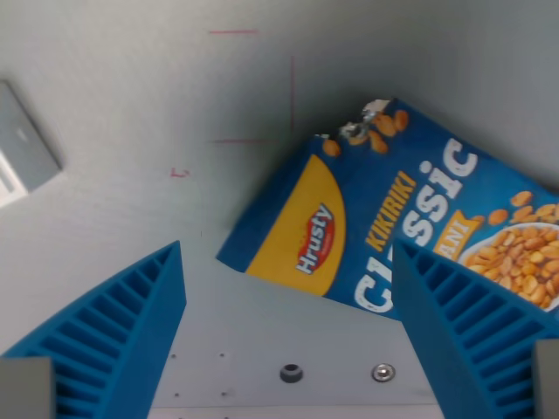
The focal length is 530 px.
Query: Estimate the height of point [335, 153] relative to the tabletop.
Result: 1.2 inches
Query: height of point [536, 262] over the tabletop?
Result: 1.0 inches
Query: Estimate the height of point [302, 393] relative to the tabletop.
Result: 0.0 inches
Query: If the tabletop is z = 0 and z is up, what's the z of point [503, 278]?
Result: 1.1 inches
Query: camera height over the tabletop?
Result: 12.9 inches
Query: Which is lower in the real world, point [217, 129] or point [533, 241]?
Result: point [217, 129]
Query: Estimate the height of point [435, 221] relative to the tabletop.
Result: 1.5 inches
